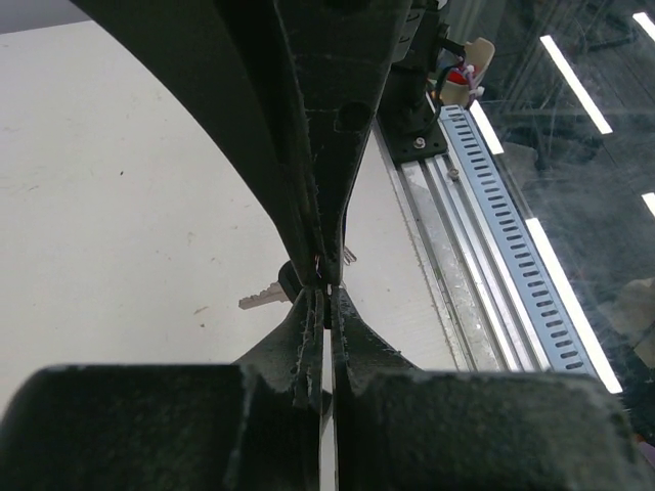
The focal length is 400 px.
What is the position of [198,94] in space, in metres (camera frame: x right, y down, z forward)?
(-0.026, -0.031, 0.081)

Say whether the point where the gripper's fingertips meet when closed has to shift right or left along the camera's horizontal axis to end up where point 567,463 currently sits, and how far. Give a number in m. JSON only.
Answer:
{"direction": "right", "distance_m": 0.017}

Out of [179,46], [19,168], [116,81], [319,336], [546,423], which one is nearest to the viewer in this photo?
[546,423]

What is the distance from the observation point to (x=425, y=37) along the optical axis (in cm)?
39.4

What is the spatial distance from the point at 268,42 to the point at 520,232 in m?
0.43

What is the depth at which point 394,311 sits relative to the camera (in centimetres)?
40.5

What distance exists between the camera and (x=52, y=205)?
0.46m

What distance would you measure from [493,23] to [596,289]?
0.42 metres

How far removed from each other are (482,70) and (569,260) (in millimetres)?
257

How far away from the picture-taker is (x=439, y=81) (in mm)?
486

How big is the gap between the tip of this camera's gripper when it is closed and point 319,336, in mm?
52

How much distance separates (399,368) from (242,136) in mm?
61

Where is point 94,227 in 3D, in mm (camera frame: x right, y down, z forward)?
(-262, -25, 448)

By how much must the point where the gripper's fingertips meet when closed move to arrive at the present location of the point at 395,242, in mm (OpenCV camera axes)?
(73, -25, 287)

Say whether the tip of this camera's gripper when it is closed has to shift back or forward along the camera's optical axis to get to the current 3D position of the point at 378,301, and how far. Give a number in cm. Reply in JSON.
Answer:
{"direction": "forward", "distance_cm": 26.0}

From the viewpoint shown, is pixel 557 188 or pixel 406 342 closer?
pixel 406 342

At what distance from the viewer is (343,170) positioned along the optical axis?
104mm

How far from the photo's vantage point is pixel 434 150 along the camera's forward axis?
0.48 meters

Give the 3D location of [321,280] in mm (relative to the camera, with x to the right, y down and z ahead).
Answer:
(-2, 12, 149)

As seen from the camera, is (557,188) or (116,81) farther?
(116,81)

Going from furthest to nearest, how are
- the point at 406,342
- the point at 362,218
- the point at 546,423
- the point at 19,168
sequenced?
the point at 19,168 → the point at 362,218 → the point at 406,342 → the point at 546,423

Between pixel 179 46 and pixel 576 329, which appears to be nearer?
pixel 179 46

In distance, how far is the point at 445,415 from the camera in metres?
0.03

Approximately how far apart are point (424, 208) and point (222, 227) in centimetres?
22.8

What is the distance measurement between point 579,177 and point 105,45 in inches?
25.98

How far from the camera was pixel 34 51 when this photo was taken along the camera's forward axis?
0.57m

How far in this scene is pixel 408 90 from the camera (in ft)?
1.54
